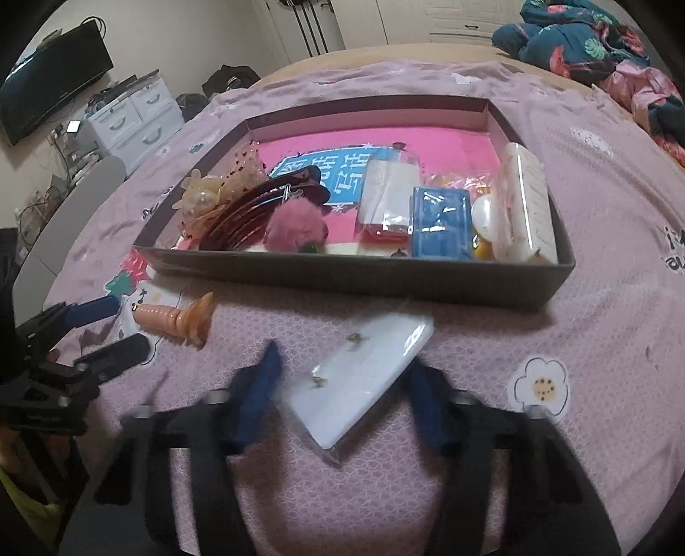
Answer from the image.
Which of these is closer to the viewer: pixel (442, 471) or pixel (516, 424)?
Pixel (516, 424) is in front.
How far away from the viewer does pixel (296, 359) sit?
Around 12.5 centimetres.
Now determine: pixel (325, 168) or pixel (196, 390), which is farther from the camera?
Pixel (325, 168), it's more distant.
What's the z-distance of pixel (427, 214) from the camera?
Roughly 11.4 centimetres.
